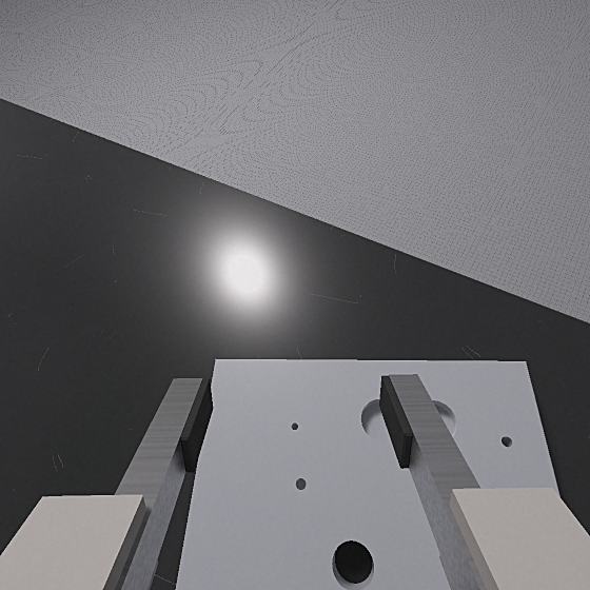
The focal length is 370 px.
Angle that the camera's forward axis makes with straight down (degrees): 31
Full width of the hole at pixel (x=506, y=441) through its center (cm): 0.6
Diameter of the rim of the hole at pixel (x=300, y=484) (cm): 0.6
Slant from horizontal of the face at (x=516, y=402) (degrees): 0
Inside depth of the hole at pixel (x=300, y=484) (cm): 0.6
